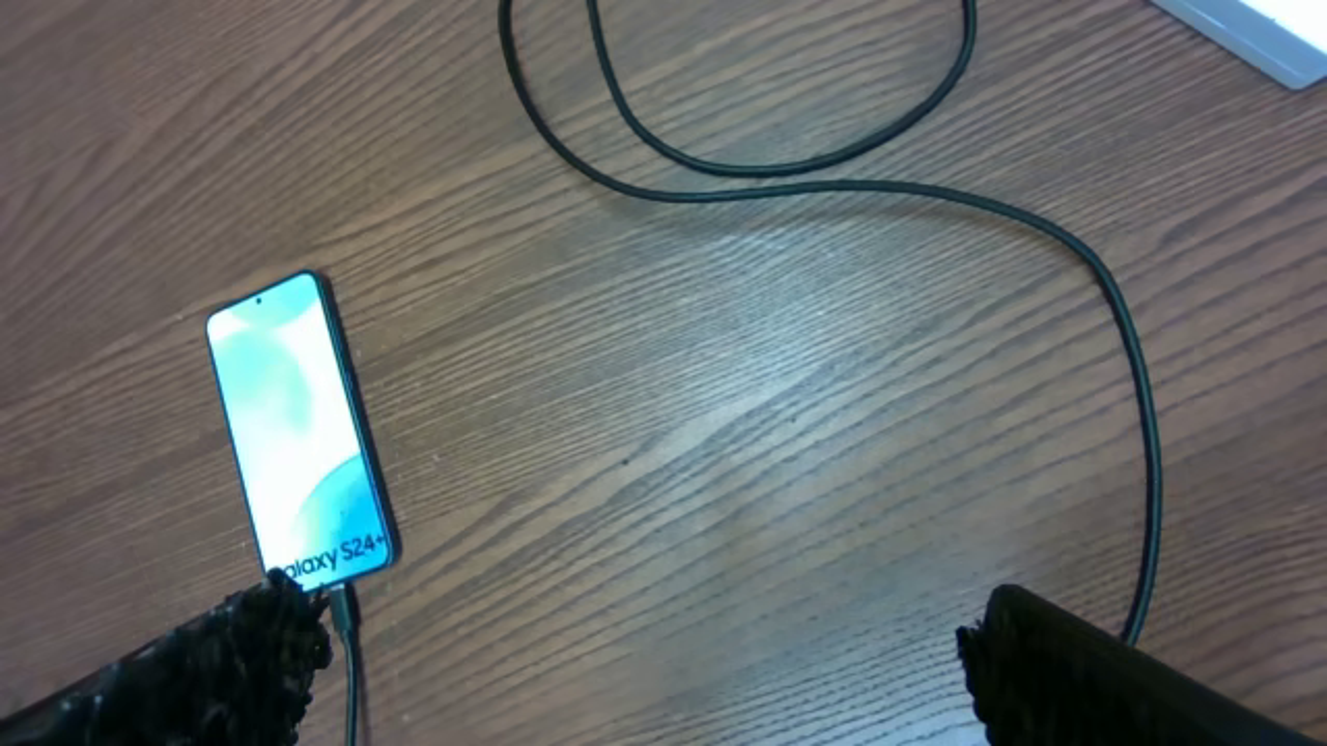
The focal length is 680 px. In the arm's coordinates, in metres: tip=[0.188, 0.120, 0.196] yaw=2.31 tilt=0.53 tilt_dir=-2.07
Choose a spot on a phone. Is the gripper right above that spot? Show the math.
Phone: pixel (312, 477)
Going straight down, the gripper lands at: (749, 483)
Error right in the picture ≈ -0.219 m
Error up in the picture ≈ -0.002 m
Picture right, in the arm's axes = (cos(yaw), sin(yaw)) = (cos(2.31), sin(2.31)) = (-0.674, 0.739)
Picture up, in the arm's axes = (-sin(yaw), cos(yaw)) = (-0.739, -0.674)
Move = error right × picture right + error up × picture up = -0.219 × (-0.674, 0.739) + (-0.002) × (-0.739, -0.674) = (0.149, -0.160) m
New position = tip + move = (0.188, 0.120) + (0.149, -0.160) = (0.337, -0.040) m
Distance to move = √(0.149² + (-0.160)²) = 0.219 m
Lined up (within 0.02 m)? 0.219 ≥ 0.02, so no
